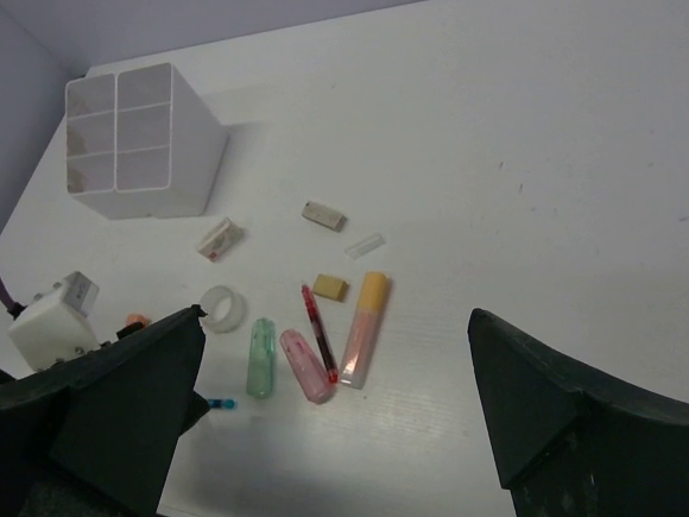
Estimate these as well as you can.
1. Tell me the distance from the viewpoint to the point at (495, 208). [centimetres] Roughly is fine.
48 centimetres
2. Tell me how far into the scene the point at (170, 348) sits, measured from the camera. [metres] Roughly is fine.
0.12 metres
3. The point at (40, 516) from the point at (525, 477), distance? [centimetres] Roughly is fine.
9 centimetres
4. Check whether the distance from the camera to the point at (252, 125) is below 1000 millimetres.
yes
